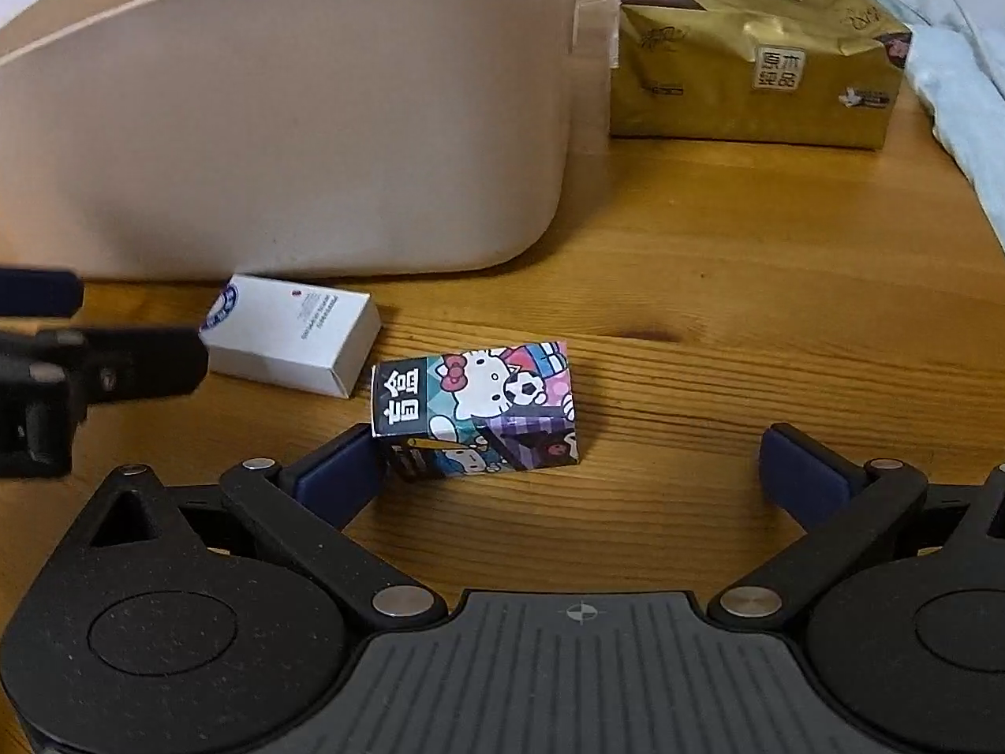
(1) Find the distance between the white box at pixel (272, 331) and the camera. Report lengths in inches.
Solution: about 6.5 inches
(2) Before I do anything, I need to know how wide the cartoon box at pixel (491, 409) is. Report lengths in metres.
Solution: about 0.032 metres
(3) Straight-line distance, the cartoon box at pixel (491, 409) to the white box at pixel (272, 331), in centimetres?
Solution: about 8.1 centimetres
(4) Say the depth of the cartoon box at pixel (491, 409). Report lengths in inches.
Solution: about 5.4 inches
